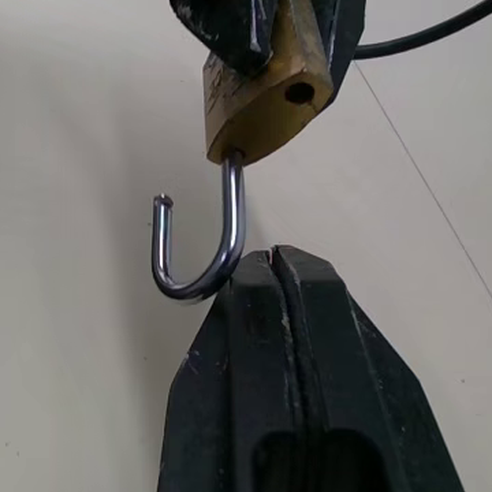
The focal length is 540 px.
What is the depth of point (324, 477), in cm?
5.9
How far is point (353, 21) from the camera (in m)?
0.093
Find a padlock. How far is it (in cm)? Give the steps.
Position in the image: (258, 103)
Endpoints: (205, 145), (319, 29)
Apparent size = √((319 − 205)² + (145 − 29)²) = 163 px
True size ≈ 2.8 cm
Depth = focal length × true size / apparent size = 540 × 2.8 / 163 = 9.3 cm
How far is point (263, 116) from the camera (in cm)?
8.8
